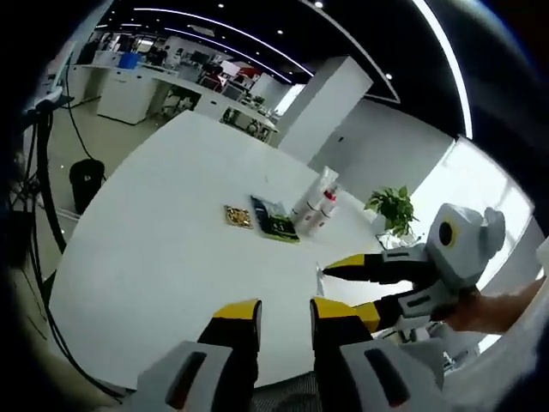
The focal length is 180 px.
Q: What distance separates the potted plant at x=388, y=210 from the surface at x=267, y=77?
A: 1.8 metres B: 5.9 metres C: 1.0 metres D: 3.3 metres
A: B
Q: Distance between the surface at x=364, y=213 and the surface at x=312, y=97 please
A: 1.0 metres B: 2.1 metres
A: B
Q: Which is closer to where the photo was taken from, the surface at x=364, y=213 or the potted plant at x=388, y=210?
A: the surface at x=364, y=213 B: the potted plant at x=388, y=210
A: B
Q: Could you estimate how far the surface at x=282, y=211 is from the camera?
A: 0.3 metres B: 1.0 metres C: 0.5 metres
A: C
Q: Need to know the nearer one: the surface at x=208, y=109 or the surface at x=267, y=77.
A: the surface at x=208, y=109 B: the surface at x=267, y=77
A: A
Q: Hey, which is nearer the camera, the surface at x=312, y=97 or the surface at x=333, y=275?
A: the surface at x=333, y=275 B: the surface at x=312, y=97
A: A
Q: what is distance of the surface at x=305, y=69 to the camera
A: 3.7 metres B: 17.5 metres C: 8.0 metres
A: A
Q: Give the 3D distance separating the surface at x=333, y=275 and the surface at x=305, y=69.
A: 21.6 metres B: 2.7 metres C: 10.8 metres D: 5.4 metres
A: D
